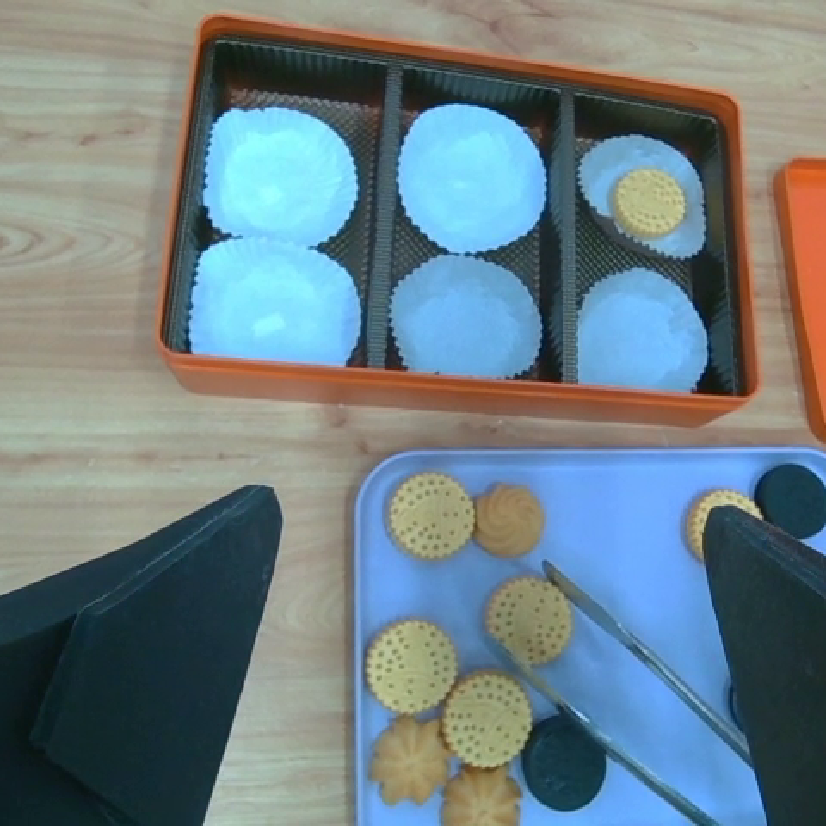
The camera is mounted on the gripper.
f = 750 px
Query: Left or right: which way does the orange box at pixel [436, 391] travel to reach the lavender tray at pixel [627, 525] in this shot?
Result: Right
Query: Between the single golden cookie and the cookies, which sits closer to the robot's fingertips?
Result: The cookies
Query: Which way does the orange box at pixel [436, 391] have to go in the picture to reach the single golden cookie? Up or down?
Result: Up
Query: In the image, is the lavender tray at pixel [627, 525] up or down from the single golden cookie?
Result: Down
